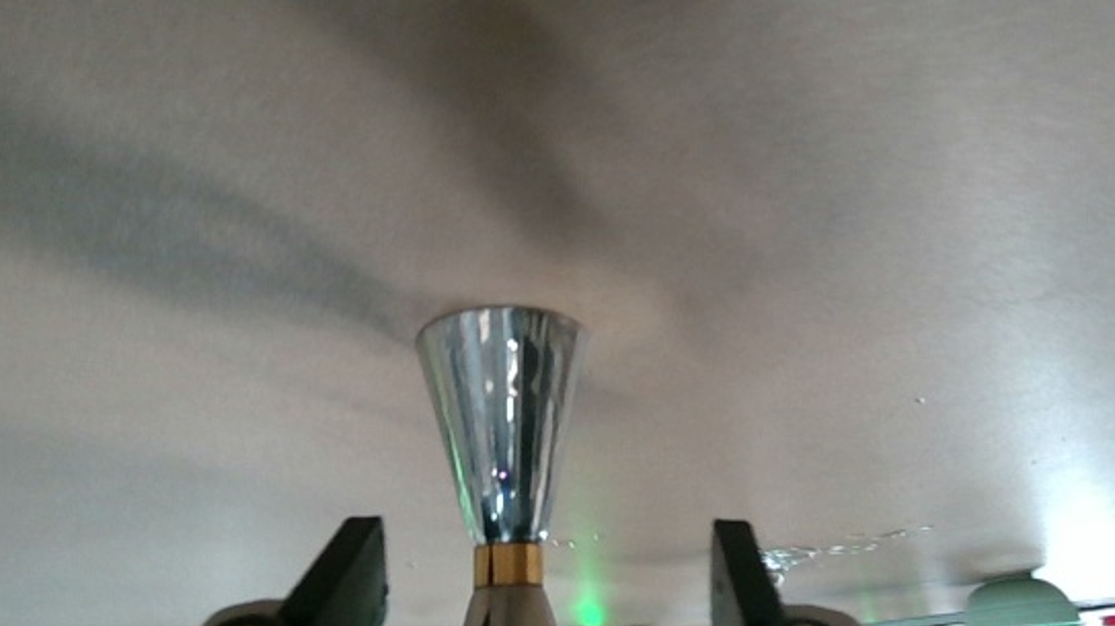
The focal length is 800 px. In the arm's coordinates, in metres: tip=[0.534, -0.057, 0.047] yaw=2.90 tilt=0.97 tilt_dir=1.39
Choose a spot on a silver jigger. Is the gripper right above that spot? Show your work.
Silver jigger: pixel (506, 409)
Going straight down, the gripper lands at: (545, 584)
Offset right in the picture ≈ -0.005 m
Offset up in the picture ≈ 0.015 m
Picture right, in the arm's axes = (cos(yaw), sin(yaw)) = (cos(2.90), sin(2.90)) = (-0.971, 0.239)
Picture up, in the arm's axes = (-sin(yaw), cos(yaw)) = (-0.239, -0.971)
Move = offset right * picture right + offset up * picture up = -0.005 * (-0.971, 0.239) + 0.015 * (-0.239, -0.971) = (0.001, -0.016) m
New position = tip + move = (0.534, -0.057) + (0.001, -0.016) = (0.535, -0.073) m
Length of the move = sqrt(0.001^2 + (-0.016)^2) = 0.016 m
Lined up (within 0.02 m)? 0.016 < 0.02, so yes
